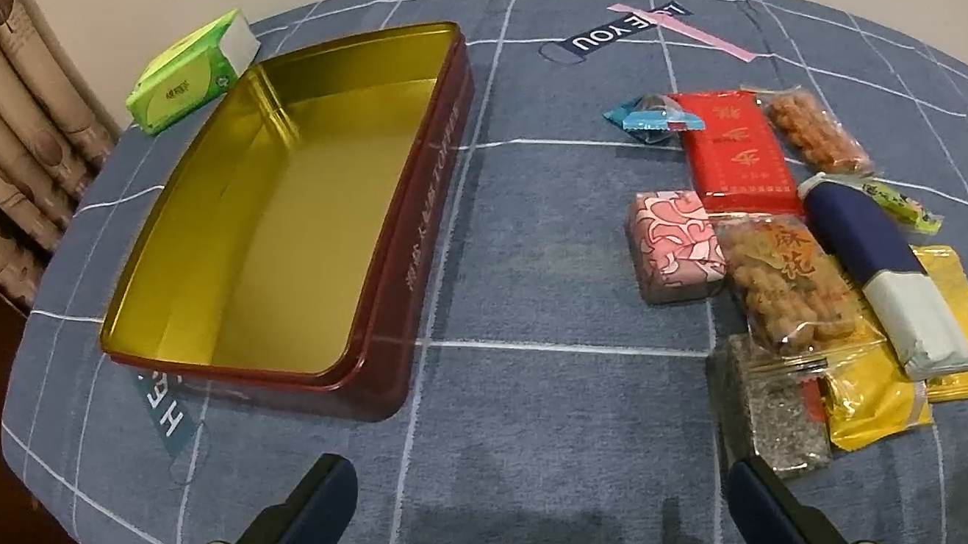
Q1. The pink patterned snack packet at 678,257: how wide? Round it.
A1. Approximately 0.04 meters.

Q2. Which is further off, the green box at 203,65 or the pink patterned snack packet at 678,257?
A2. The green box.

